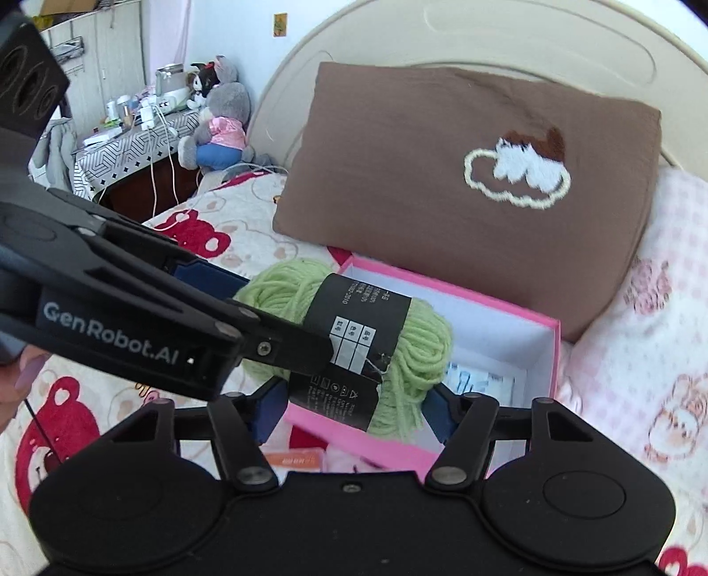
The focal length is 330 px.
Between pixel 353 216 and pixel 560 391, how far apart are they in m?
0.425

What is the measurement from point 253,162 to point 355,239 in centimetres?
70.2

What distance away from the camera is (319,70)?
56.9 centimetres

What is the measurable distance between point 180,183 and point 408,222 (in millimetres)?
1019

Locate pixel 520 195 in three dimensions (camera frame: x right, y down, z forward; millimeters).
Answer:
(222, -145, 374)

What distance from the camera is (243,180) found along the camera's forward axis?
824 millimetres

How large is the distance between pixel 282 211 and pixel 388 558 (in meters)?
0.663

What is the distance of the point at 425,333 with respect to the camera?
0.127m

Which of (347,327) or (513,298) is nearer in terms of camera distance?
(347,327)

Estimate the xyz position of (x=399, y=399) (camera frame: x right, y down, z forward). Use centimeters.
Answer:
(1.8, 3.5, 12.0)

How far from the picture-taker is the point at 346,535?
0.043m

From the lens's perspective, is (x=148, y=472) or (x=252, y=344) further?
(x=252, y=344)

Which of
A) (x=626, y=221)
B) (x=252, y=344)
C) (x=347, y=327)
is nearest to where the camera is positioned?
(x=252, y=344)

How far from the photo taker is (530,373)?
395 mm

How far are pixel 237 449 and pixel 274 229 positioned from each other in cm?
64.8

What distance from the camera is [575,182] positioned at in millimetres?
320

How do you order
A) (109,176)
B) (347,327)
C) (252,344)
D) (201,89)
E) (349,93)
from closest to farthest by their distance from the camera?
(252,344) < (347,327) < (349,93) < (109,176) < (201,89)

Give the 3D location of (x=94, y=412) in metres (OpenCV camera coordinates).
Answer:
(-0.391, 0.161, 0.369)

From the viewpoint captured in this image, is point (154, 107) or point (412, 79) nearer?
point (412, 79)

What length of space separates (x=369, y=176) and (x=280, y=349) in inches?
18.15

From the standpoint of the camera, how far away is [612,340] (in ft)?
1.065

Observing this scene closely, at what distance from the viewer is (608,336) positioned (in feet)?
1.092

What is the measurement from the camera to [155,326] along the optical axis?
5.9 centimetres
